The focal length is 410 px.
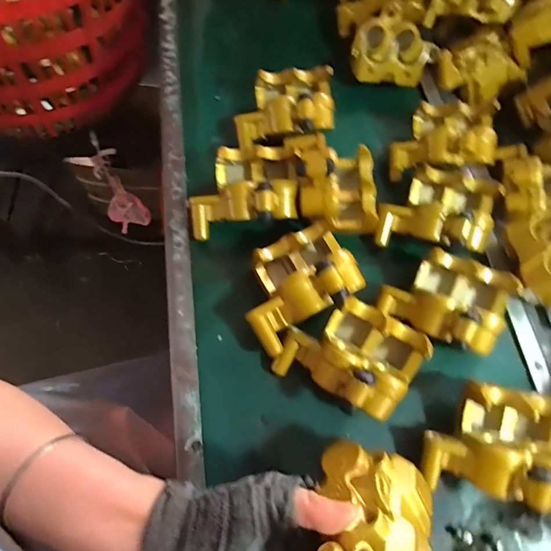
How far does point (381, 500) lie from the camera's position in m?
0.234

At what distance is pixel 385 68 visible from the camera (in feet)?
1.407

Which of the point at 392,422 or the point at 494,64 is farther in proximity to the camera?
the point at 494,64

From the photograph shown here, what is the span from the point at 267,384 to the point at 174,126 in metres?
0.264

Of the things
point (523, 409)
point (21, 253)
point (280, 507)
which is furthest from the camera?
point (21, 253)

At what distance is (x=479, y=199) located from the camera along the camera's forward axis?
37.9 centimetres

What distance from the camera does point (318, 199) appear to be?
0.343 m

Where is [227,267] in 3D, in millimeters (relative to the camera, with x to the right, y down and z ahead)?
(-42, -7, 357)

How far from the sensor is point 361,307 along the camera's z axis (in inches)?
12.18

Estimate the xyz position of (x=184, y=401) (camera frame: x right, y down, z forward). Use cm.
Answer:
(-6.9, 9.7, 31.4)

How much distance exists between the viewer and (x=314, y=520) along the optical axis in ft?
0.716

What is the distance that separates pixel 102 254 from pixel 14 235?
224mm

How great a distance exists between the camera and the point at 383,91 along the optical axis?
460mm

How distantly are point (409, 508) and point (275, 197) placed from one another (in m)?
0.238

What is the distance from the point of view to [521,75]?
445mm

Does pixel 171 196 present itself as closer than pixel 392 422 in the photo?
No

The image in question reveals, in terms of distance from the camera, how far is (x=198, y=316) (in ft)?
1.097

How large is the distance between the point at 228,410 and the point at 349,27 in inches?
16.83

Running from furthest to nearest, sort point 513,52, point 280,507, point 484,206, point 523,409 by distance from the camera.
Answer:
point 513,52 > point 484,206 > point 523,409 > point 280,507

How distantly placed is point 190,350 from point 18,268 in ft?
3.622

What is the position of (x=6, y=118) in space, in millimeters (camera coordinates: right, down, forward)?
(-411, -240, 628)

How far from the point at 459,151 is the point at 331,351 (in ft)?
0.744

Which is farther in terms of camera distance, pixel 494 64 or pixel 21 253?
pixel 21 253
